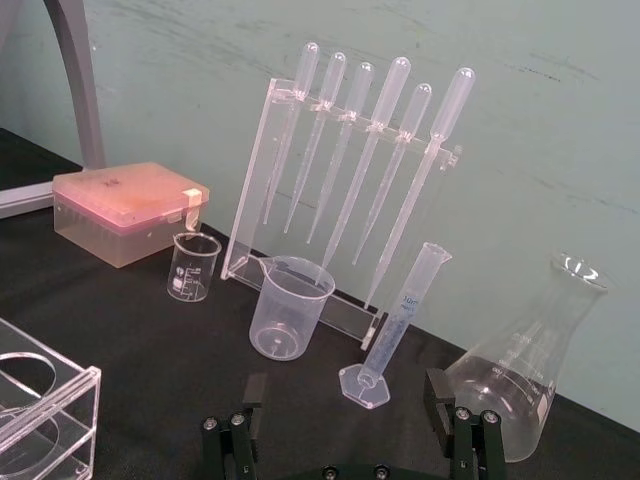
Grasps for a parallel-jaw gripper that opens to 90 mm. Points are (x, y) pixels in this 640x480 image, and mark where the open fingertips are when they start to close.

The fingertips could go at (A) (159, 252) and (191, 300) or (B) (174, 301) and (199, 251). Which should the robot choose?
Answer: A

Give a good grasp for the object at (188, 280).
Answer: [[164, 253], [218, 295]]

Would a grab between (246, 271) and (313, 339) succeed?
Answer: Yes

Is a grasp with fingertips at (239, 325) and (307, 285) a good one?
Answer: No

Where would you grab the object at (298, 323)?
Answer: [[242, 285], [332, 316]]

